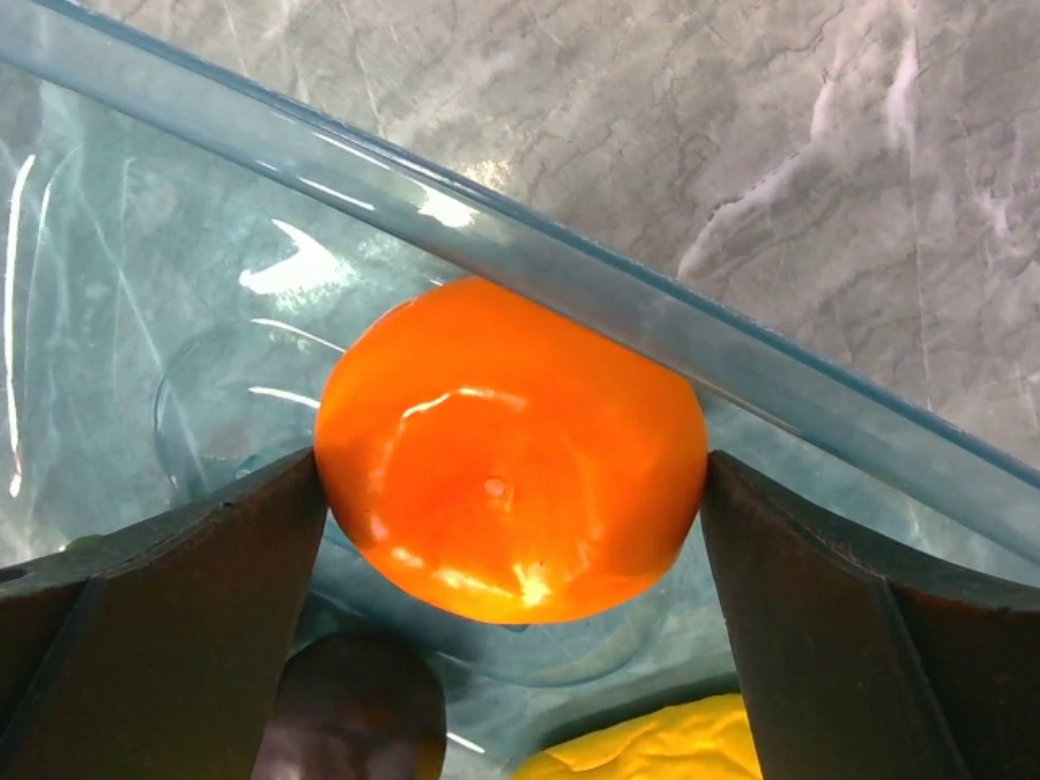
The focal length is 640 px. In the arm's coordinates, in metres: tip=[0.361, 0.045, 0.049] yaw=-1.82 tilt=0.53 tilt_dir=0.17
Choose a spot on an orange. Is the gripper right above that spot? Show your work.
Orange: pixel (514, 462)
Spot straight below the gripper: (509, 465)
Gap right in the image ≈ 0.009 m
Gap up in the image ≈ 0.017 m
Image right, in the arm's axes = (cos(yaw), sin(yaw)) = (cos(-1.82), sin(-1.82)) = (-0.247, -0.969)
Image up, in the arm's axes = (-sin(yaw), cos(yaw)) = (0.969, -0.247)
Move = gap right × image right + gap up × image up = 0.009 × (-0.247, -0.969) + 0.017 × (0.969, -0.247) = (0.014, -0.013) m
New position = tip + move = (0.361, 0.045) + (0.014, -0.013) = (0.375, 0.032) m
Length of the move = √(0.014² + (-0.013)²) = 0.019 m
Lined up (within 0.02 m)? 0.019 < 0.02, so yes
